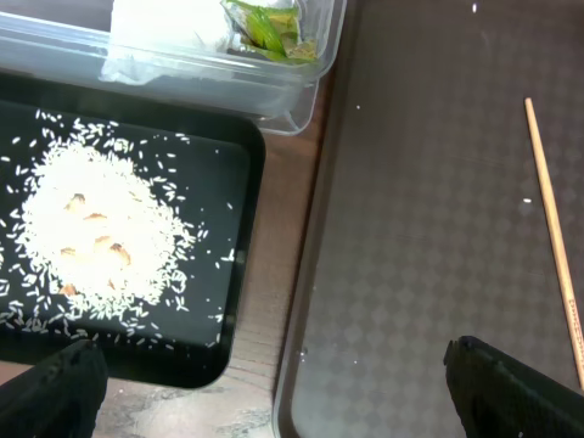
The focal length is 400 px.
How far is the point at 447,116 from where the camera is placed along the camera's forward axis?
33.2 centimetres

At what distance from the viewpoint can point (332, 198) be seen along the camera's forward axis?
316 mm

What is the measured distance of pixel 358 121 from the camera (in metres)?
0.323

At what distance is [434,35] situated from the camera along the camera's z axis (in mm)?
336

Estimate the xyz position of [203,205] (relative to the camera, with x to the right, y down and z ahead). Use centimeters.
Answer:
(-6.9, -1.1, 30.4)

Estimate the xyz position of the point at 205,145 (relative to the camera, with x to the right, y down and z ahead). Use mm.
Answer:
(-69, -58, 307)

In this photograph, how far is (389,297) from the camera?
12.37 inches

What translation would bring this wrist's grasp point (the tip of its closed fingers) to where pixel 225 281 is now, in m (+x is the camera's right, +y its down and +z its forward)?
(-0.045, 0.014, 0.206)

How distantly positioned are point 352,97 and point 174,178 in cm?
15.6

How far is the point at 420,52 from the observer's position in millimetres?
334

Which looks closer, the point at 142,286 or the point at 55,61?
the point at 55,61

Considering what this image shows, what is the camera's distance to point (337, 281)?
311 mm

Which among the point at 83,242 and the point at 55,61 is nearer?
the point at 55,61

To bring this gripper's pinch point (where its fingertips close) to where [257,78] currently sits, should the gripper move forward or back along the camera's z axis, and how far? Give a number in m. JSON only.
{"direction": "forward", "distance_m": 0.126}

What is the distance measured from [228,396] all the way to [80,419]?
22.8cm

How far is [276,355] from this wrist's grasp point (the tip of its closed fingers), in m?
0.218

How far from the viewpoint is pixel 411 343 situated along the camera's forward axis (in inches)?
12.32

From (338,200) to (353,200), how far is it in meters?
0.012

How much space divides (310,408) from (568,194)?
274mm

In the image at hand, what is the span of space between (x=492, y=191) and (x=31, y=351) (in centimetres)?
37.6

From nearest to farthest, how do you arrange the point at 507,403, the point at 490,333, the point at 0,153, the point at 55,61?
1. the point at 507,403
2. the point at 55,61
3. the point at 0,153
4. the point at 490,333

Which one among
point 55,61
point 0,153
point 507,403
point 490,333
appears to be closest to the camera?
point 507,403

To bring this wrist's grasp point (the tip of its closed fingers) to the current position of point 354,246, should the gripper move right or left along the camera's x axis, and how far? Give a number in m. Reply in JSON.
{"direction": "right", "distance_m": 0.055}

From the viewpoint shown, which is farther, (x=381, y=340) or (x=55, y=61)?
(x=381, y=340)

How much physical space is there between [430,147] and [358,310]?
0.144 metres

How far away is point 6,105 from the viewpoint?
0.292 m

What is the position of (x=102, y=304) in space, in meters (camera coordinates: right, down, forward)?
(-0.142, 0.064, 0.288)
